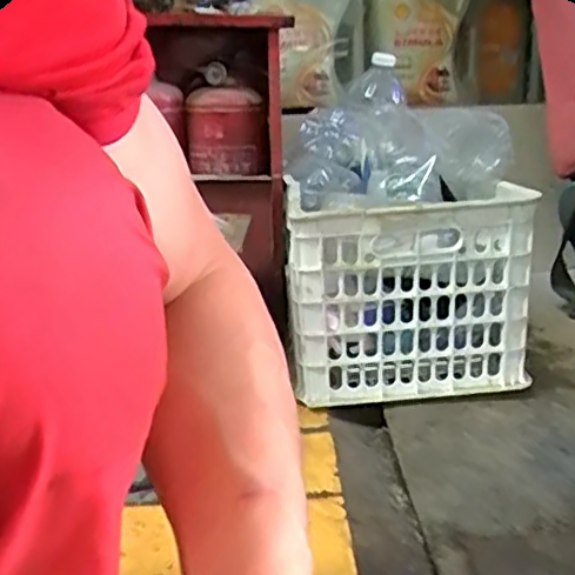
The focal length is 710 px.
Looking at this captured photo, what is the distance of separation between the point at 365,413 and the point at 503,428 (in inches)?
7.53

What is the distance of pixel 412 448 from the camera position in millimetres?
919

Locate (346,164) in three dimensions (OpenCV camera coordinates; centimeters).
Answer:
(9.3, -19.4, 110.8)

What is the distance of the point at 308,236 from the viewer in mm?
905

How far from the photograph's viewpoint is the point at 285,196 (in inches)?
45.32

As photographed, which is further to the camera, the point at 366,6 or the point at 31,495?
the point at 366,6

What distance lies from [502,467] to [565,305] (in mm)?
534

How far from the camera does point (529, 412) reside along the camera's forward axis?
0.989 meters

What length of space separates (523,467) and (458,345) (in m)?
0.203

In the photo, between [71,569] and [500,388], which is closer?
[71,569]

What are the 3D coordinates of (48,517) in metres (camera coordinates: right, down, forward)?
(-0.073, 0.070, 0.220)

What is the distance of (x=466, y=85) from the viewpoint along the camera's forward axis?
4.479 feet

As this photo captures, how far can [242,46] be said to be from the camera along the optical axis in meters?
1.137

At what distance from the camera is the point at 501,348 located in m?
0.990

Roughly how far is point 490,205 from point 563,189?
1.099 feet

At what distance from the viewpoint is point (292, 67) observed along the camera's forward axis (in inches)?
51.92

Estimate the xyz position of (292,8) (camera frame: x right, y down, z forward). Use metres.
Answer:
(0.009, -0.512, 1.303)

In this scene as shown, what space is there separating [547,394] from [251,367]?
80.1 cm

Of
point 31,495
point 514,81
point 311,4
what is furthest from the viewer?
point 514,81

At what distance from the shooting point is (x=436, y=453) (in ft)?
2.938

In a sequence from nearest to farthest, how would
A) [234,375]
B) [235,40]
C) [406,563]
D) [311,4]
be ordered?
[234,375]
[406,563]
[235,40]
[311,4]

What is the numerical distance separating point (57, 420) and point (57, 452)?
12 mm

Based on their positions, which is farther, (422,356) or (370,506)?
(422,356)
